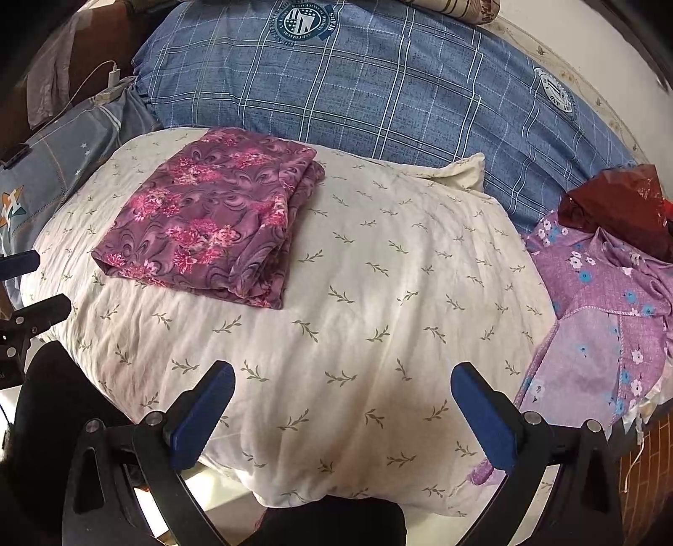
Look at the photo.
A string stretched from point column 427, row 409 to point column 295, row 326 would measure 14.1 centimeters.
The image puts point column 394, row 320 at a depth of 24.7 centimeters.
Point column 369, row 324 sits 24.0 centimeters from the camera.
Point column 295, row 326 has a depth from the camera of 22.0 centimeters.
The camera is separated from point column 362, row 385 by 20.7 centimeters.
The distance from the camera to point column 146, row 241 is 19.3 centimeters.
Point column 459, row 201 appears at a camera distance of 42.2 centimeters.
